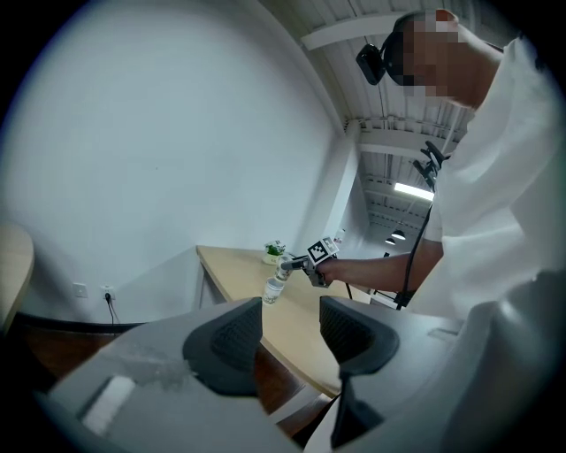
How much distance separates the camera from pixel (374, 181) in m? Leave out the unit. 2.92
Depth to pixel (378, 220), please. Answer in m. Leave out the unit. 4.09
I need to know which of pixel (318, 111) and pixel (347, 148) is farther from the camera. pixel (347, 148)
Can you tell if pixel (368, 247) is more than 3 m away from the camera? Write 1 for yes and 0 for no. 1
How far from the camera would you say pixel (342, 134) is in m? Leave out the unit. 1.60
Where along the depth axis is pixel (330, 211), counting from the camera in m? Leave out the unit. 1.61
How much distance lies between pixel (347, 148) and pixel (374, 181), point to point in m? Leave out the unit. 1.92
